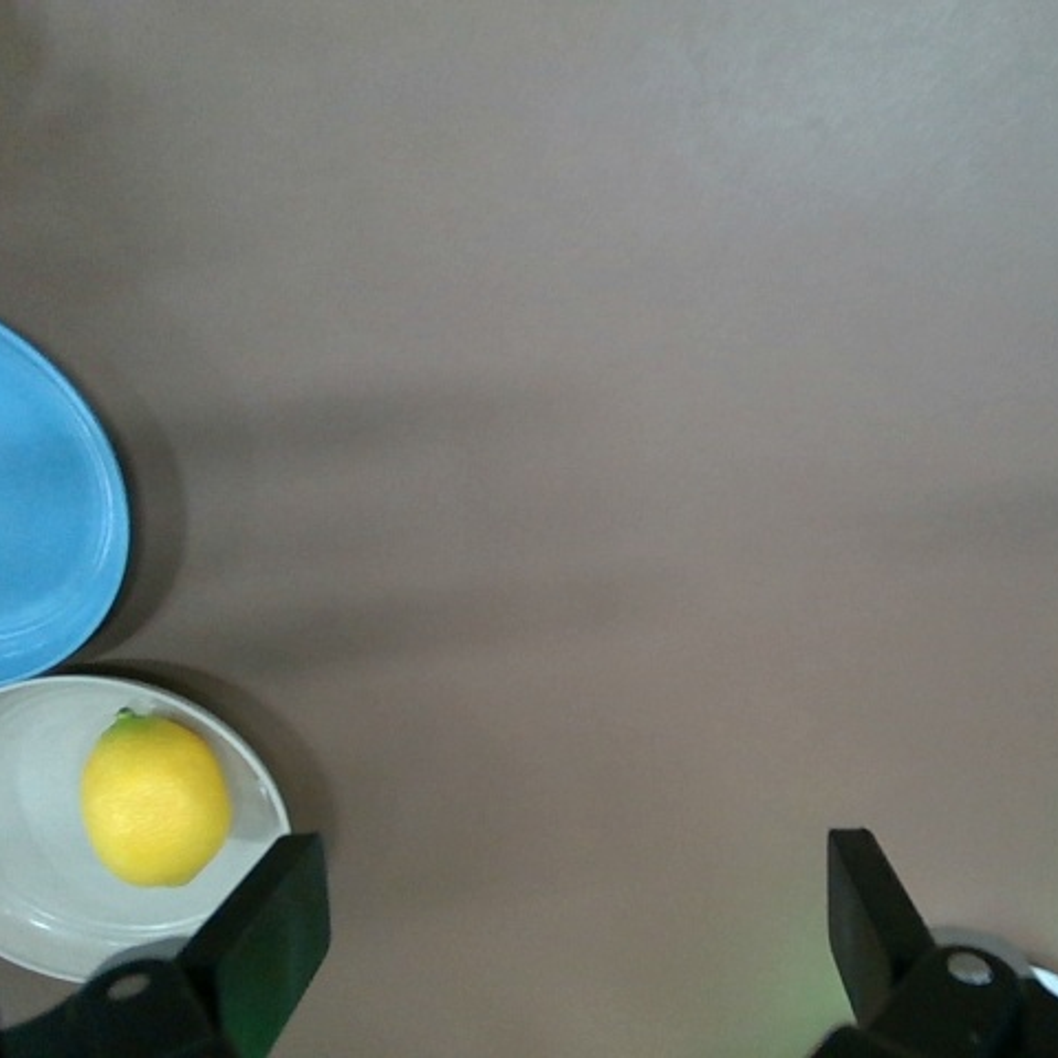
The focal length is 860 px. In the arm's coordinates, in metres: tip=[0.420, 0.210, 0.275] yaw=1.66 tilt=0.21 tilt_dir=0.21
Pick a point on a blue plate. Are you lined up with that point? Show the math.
Blue plate: at (25, 490)
Going straight down, the gripper lands at: (592, 476)
Error right in the picture ≈ -0.277 m
Error up in the picture ≈ 0.000 m
Picture right, in the arm's axes = (cos(yaw), sin(yaw)) = (cos(1.66), sin(1.66)) = (-0.089, 0.996)
Picture up, in the arm's axes = (-sin(yaw), cos(yaw)) = (-0.996, -0.089)
Move = error right × picture right + error up × picture up = -0.277 × (-0.089, 0.996) + 0.000 × (-0.996, -0.089) = (0.025, -0.276) m
Target = tip + move = (0.420, 0.210) + (0.025, -0.276) = (0.445, -0.066) m
Distance to move = √(0.025² + (-0.276)²) = 0.277 m
Lined up (within 0.02 m)? 0.277 ≥ 0.02, so no
